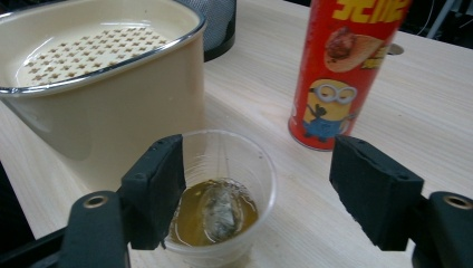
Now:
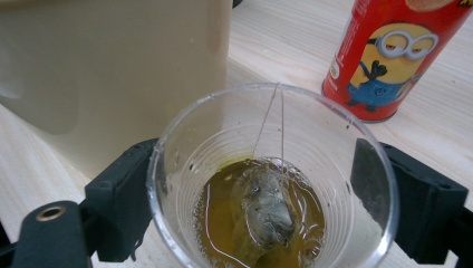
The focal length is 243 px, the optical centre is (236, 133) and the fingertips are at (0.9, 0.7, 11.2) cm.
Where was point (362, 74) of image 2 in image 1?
[310, 113]
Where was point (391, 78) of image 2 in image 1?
[330, 117]
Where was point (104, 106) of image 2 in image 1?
[110, 143]
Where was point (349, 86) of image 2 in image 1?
[303, 122]
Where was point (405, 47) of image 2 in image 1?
[334, 95]
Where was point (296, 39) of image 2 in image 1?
[272, 81]
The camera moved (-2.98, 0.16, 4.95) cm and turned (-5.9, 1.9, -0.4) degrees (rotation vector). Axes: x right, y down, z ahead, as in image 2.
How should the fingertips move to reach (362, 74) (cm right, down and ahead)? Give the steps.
Same point in image 1: (310, 113)
Lens distortion: small
With the camera's turn undone = (310, 113) rotated by (5.9, -1.9, 0.4) degrees = (302, 88)
Disparity in x = 302 - 362 = -60 px
Pixels from centre = 302 - 236 = 66 px
Depth = (focal length × move right - pixels from centre × move ahead) / disparity = (243 × (-2.98) - 66 × 4.95) / (-60) = (-724.14 - 326.7) / (-60) = -1050.84 / (-60) = 17.5 cm
Right of the camera = (x - centre x) × depth / focal length = (362 - 236) × 17.5 / 243 = 9.1 cm
Down from the camera = (y - centre y) × depth / focal length = (74 - 133) × 17.5 / 243 = -4.2 cm
Offset = (right, down, depth) - fingertips = (9.1, -4.2, 17.5) - (0.9, 0.7, 11.2) = (8.2, -4.9, 6.3) cm
Would closing now pinch that exact spot? no
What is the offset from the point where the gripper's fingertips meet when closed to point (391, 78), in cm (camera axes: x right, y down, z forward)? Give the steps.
Same point in image 1: (330, 117)
Lens distortion: small
With the camera's turn undone = (330, 117) rotated by (5.9, -1.9, 0.4) degrees = (322, 93)
Disparity in x = 322 - 391 = -69 px
Pixels from centre = 322 - 236 = 86 px
Depth = (focal length × move right - pixels from centre × move ahead) / disparity = (243 × (-2.98) - 86 × 4.95) / (-69) = (-724.14 - 425.7) / (-69) = -1149.84 / (-69) = 16.7 cm
Right of the camera = (x - centre x) × depth / focal length = (391 - 236) × 16.7 / 243 = 10.7 cm
Down from the camera = (y - centre y) × depth / focal length = (78 - 133) × 16.7 / 243 = -3.8 cm
Offset = (right, down, depth) - fingertips = (10.7, -3.8, 16.7) - (0.9, 0.7, 11.2) = (9.8, -4.5, 5.5) cm
Would closing now pinch that exact spot? no
